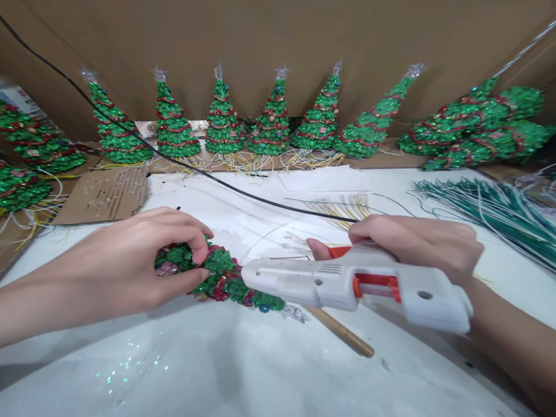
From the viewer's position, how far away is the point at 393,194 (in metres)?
0.385

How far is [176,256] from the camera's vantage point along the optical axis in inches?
5.74

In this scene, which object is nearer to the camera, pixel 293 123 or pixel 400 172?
pixel 400 172

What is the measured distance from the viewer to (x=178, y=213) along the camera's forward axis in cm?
15.2

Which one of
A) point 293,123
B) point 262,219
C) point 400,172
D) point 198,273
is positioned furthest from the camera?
point 293,123

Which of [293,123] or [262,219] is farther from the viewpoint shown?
[293,123]

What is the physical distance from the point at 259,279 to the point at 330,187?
29.2cm

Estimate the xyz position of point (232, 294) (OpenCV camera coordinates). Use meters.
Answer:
(-0.044, 0.108, 0.169)

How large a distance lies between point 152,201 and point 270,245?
22.3 centimetres

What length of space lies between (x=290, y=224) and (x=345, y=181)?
0.178 m

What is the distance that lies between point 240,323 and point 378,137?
49.1 cm

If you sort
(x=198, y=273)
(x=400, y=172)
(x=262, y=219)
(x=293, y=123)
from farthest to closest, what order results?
(x=293, y=123)
(x=400, y=172)
(x=262, y=219)
(x=198, y=273)

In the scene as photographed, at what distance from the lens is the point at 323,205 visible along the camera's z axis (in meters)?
0.334

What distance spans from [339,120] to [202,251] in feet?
1.699

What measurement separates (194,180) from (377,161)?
403mm

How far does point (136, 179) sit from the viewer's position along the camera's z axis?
29.9cm

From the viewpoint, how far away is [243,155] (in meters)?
0.421

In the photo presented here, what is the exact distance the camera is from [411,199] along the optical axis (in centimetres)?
38.1

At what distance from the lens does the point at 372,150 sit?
45.4 centimetres

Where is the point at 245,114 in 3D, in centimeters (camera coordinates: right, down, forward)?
(-8.0, -29.6, 42.9)

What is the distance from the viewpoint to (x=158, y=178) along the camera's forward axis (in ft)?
1.061

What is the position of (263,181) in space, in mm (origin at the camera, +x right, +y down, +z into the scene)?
(-31, -71, 364)
